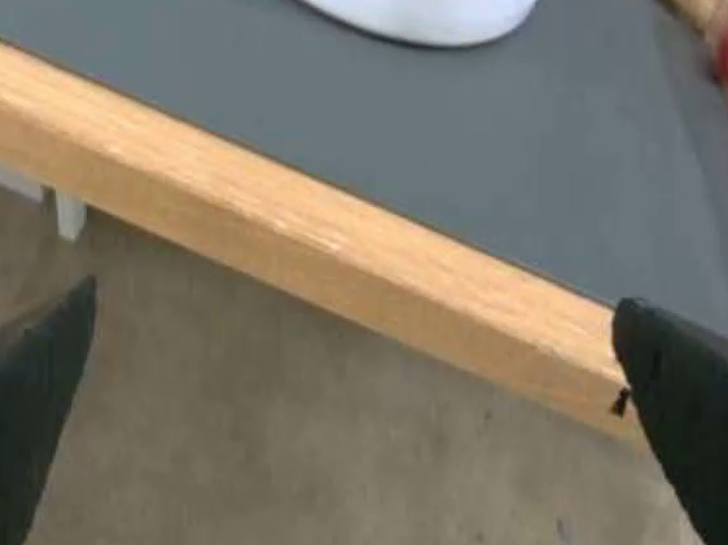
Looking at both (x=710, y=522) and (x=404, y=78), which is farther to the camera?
(x=404, y=78)

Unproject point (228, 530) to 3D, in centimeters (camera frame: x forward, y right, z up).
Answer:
(86.2, -19.1, -27.1)

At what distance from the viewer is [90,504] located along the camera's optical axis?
81.6 centimetres

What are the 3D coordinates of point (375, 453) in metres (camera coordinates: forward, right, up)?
(1.006, 0.015, -0.216)

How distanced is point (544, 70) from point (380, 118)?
0.339 ft

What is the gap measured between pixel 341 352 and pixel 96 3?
0.881 m

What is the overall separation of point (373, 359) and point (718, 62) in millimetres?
800

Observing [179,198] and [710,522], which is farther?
[179,198]

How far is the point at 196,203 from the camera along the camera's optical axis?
220mm

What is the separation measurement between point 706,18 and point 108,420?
0.806 m

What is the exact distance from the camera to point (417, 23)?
28.5 cm

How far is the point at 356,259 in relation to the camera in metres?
0.223

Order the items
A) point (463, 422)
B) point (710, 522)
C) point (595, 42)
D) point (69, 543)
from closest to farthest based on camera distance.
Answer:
point (710, 522) < point (595, 42) < point (69, 543) < point (463, 422)

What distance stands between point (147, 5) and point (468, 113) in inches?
5.47

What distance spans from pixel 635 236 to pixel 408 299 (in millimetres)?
109

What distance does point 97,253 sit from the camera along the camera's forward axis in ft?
3.460

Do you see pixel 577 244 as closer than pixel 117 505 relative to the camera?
Yes

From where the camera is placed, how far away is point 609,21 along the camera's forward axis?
1.211ft

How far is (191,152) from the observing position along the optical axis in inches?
8.74

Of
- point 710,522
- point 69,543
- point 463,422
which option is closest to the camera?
point 710,522

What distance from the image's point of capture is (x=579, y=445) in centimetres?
116.5

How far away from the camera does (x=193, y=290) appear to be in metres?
1.072

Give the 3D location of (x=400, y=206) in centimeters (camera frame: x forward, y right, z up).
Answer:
(23.9, 1.3, 1.8)
